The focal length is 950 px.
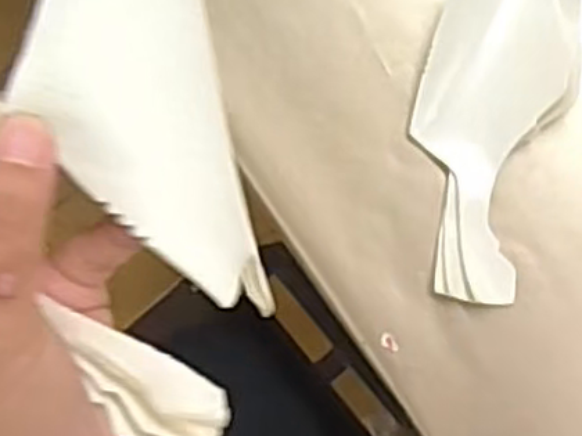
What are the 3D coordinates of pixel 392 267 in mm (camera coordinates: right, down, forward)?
(57, 28, 536)

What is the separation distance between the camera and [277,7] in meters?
0.54

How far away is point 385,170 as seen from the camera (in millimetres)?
538

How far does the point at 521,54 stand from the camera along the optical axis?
1.684 feet

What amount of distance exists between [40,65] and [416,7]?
1.087 ft

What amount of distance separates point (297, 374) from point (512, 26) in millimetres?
337

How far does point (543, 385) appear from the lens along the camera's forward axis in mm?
524

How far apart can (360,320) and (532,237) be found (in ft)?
0.35

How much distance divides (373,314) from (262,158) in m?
0.11

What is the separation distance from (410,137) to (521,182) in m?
0.07

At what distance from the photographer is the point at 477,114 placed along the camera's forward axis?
521 mm

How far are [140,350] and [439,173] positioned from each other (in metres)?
0.29

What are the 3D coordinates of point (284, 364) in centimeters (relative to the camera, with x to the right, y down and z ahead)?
(-0.4, 11.0, 72.8)

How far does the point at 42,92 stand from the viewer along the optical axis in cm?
24.6

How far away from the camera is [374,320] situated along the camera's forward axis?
54.0 cm

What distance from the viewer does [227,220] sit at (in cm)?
29.4

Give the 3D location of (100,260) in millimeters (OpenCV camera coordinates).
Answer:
(-55, 12, 281)

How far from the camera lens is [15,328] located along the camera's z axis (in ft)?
0.78
